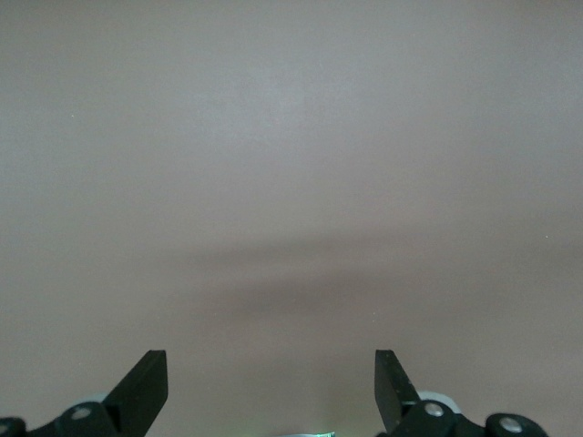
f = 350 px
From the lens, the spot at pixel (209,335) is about 25.5 inches away.
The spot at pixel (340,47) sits 22.1 inches from the camera.
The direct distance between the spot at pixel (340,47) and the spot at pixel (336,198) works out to 9.6 inches.
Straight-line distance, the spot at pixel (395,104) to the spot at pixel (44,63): 22.4 inches.
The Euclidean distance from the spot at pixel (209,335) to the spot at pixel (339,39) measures 21.9 inches.
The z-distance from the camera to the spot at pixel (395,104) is 22.8 inches.
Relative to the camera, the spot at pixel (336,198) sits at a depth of 23.9 inches.
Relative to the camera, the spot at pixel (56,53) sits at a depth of 21.8 inches.
